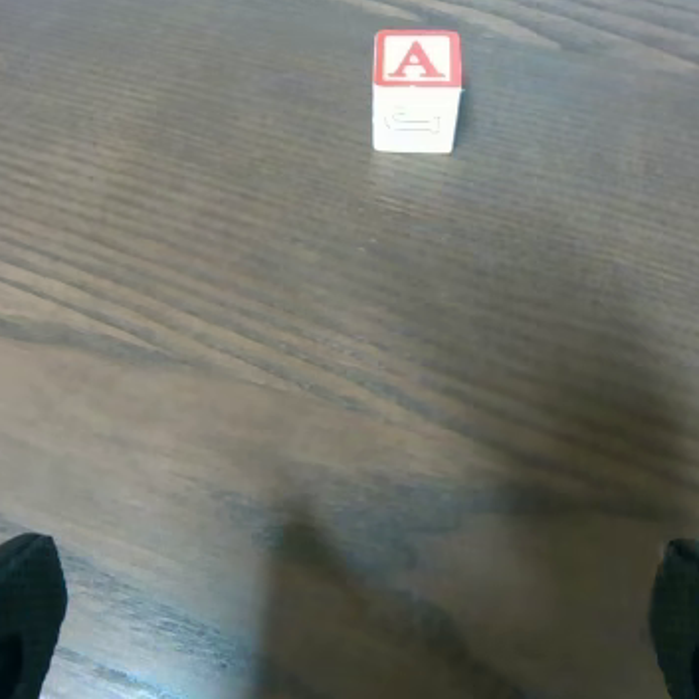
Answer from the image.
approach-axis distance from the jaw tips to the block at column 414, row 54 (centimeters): 17.3
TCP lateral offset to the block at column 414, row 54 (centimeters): right by 2.3
